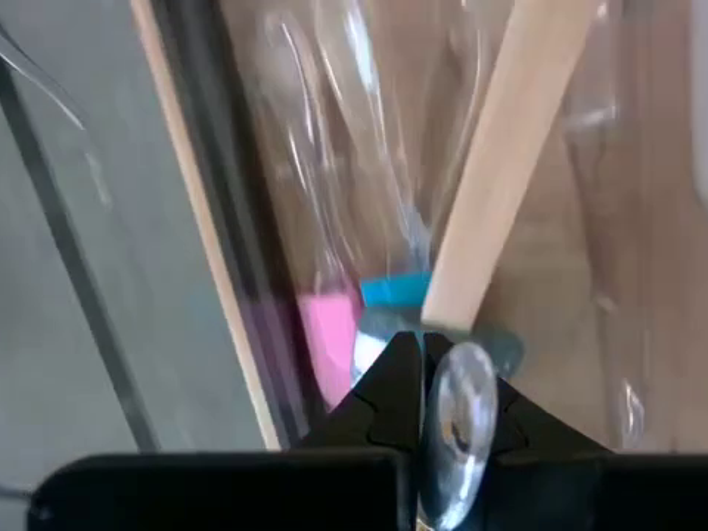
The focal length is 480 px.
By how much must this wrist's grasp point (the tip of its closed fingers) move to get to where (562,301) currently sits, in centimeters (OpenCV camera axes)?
(7.2, -0.5, 8.6)

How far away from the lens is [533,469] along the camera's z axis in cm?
4.8

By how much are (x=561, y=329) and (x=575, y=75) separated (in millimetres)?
101

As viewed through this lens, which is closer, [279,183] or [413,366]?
[413,366]

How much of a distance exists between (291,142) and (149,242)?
0.332 ft

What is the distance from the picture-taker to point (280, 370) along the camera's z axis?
0.235 metres

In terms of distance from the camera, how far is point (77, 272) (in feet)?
0.915

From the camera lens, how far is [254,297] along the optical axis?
22.5 cm

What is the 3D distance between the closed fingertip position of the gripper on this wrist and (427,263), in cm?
9.9

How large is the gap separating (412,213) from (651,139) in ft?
0.303

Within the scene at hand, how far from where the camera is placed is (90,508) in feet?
0.121

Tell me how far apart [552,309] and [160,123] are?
197 millimetres

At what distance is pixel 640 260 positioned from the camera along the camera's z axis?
18.0cm

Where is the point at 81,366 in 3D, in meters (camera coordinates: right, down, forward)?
(-0.170, 0.063, 0.305)

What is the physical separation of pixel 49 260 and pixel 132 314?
0.060 metres

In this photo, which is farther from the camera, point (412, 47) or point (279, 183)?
point (279, 183)

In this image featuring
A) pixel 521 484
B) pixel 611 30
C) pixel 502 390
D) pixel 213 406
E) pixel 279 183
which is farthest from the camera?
pixel 213 406

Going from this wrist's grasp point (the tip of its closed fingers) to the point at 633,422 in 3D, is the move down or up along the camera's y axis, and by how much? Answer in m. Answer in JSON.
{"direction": "down", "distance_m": 0.049}

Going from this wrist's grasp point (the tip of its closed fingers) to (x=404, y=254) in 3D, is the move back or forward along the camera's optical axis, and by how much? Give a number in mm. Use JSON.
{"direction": "forward", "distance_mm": 98}

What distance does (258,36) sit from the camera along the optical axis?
19.9 centimetres

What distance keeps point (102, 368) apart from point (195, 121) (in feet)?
0.588

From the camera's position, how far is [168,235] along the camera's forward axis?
0.249m

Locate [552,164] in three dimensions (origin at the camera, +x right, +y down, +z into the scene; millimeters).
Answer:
(76, -39, 180)

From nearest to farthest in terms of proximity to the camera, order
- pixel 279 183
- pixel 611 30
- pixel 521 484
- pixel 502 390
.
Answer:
pixel 521 484
pixel 502 390
pixel 611 30
pixel 279 183

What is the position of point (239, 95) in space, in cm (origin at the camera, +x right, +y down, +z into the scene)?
(-4.9, -7.3, 20.8)

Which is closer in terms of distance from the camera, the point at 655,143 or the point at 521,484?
the point at 521,484

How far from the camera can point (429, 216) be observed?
199 millimetres
